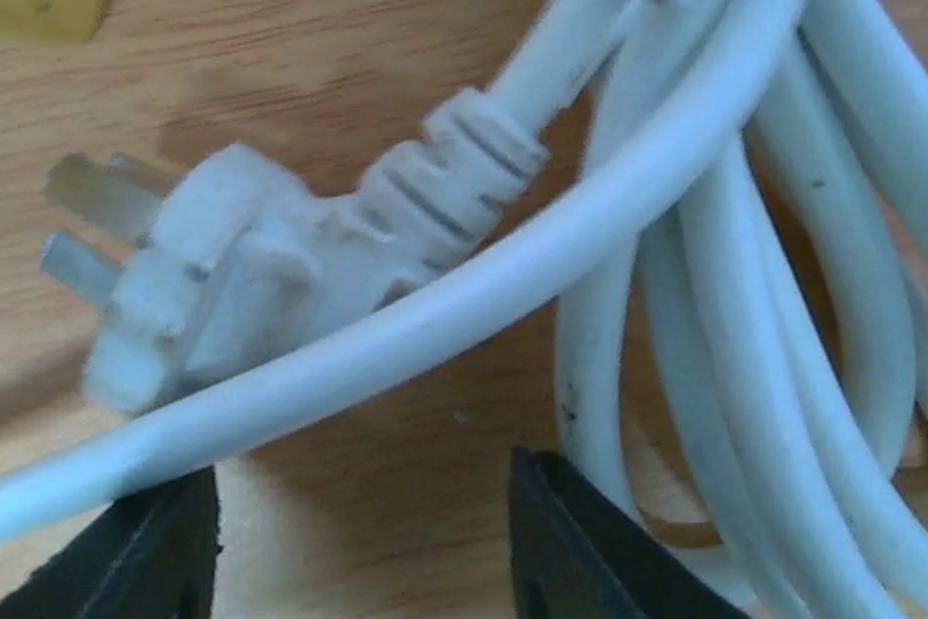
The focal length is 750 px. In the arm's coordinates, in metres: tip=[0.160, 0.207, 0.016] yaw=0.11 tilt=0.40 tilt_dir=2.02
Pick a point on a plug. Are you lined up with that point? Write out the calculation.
Plug: pixel (203, 282)
Spot straight below the gripper: (374, 459)
Gap right in the image ≈ -0.015 m
Gap up in the image ≈ 0.030 m
Image right, in the arm's axes = (cos(yaw), sin(yaw)) = (cos(0.11), sin(0.11)) = (0.994, 0.110)
Image up, in the arm's axes = (-sin(yaw), cos(yaw)) = (-0.110, 0.994)
Move = gap right * image right + gap up * image up = -0.015 * (0.994, 0.110) + 0.030 * (-0.110, 0.994) = (-0.018, 0.028) m
New position = tip + move = (0.160, 0.207) + (-0.018, 0.028) = (0.142, 0.235) m
Distance to move = sqrt((-0.018)^2 + 0.028^2) = 0.033 m
Lined up (within 0.02 m)? 0.033 >= 0.02, so no
